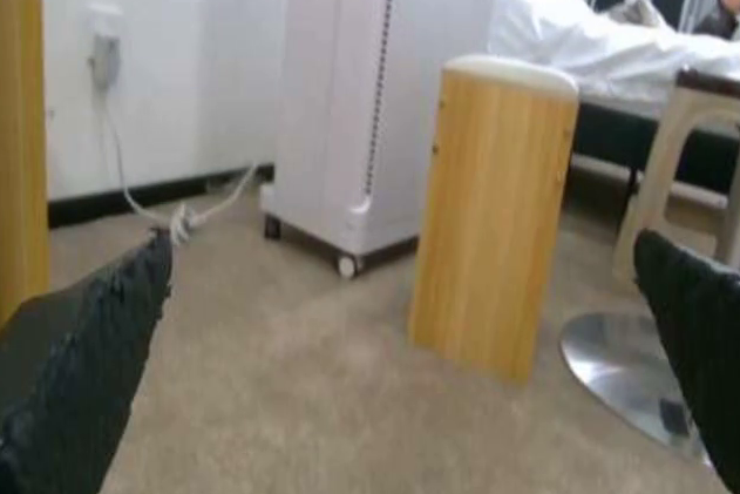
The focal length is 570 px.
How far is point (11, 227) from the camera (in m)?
0.564
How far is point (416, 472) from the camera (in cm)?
82.5
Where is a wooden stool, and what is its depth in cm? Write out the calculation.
Pixel: (506, 113)
Opposite edges: (427, 206), (558, 228)
Size in pixels = √((558 - 427)² + (228 - 206)²) = 133 px
True size ≈ 22.7 cm
Distance = focal length · true size / size in pixels = 570 · 22.7 / 133 = 97.3 cm
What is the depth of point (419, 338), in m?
1.124
